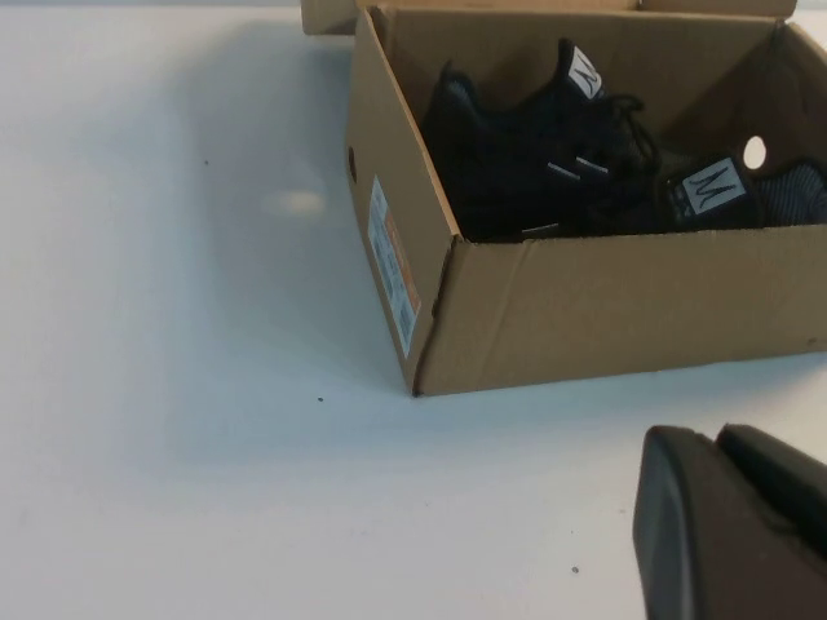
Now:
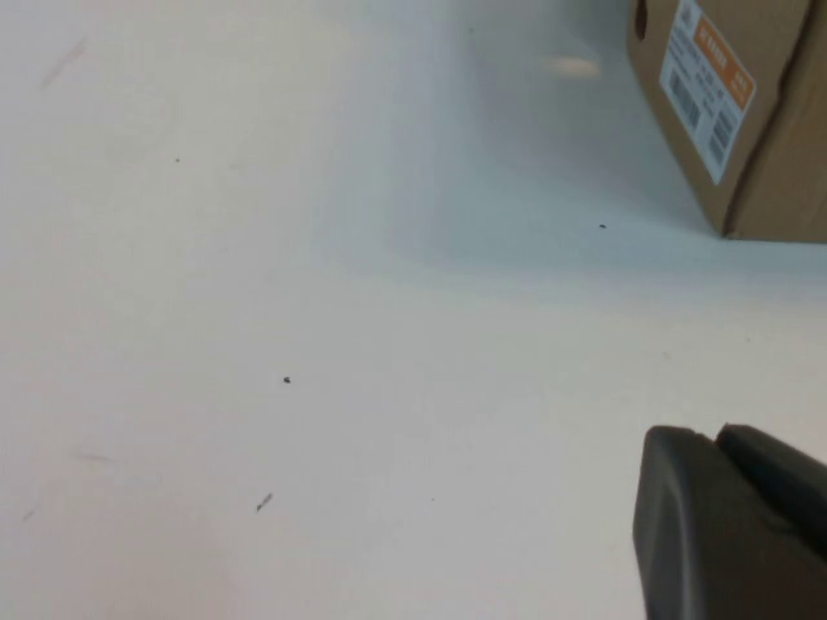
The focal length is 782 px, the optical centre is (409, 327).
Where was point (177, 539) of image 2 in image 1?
out of view
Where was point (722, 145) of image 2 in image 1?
[406, 330]
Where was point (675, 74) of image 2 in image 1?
[376, 239]
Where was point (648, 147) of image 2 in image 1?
[361, 298]
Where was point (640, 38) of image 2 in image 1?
[353, 178]
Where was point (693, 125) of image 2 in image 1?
[389, 294]
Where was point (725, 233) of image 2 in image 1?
[415, 394]
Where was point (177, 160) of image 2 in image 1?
out of view
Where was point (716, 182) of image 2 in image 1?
[405, 357]
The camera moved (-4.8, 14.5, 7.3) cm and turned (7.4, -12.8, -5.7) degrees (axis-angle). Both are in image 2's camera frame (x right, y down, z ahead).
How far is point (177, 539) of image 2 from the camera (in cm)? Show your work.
In image 1: out of view, so can't triangulate
Depth ≈ 23.5 cm
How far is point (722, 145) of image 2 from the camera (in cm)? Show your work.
In image 1: (406, 330)
Lens distortion: small
Without the rotation = (406, 330) rotated by (-7.4, 12.8, 5.7) degrees = (579, 442)
Parallax in y = 442 − 145 = 297 px
Pixels from centre = 442 − 327 = 115 px
Depth = (focal length × move down − pixels from centre × move ahead) ÷ parallax = (782 × 14.5 − 115 × 7.3) ÷ 297 = (11339 − 839.5) ÷ 297 = 10499.5 ÷ 297 = 35.4 cm
